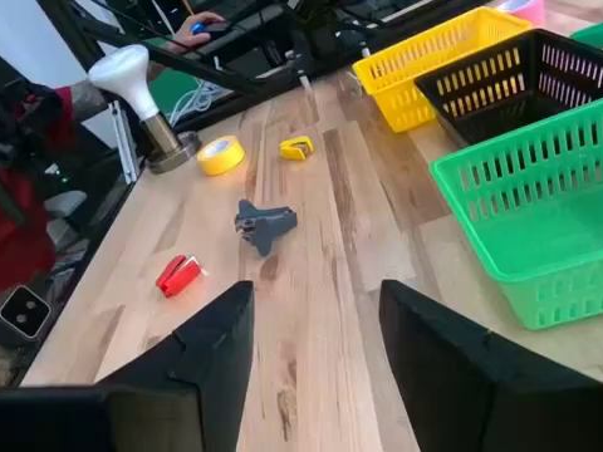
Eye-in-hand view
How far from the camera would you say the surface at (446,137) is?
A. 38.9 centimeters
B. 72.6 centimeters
A.
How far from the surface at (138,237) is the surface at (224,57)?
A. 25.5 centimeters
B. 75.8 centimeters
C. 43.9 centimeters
B.
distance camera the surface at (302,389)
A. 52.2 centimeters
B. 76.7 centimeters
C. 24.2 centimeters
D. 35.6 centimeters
C.
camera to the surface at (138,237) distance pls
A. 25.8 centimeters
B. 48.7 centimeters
B.
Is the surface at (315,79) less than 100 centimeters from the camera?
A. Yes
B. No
A.
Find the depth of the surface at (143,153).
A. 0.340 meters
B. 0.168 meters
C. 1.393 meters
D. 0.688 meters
D.
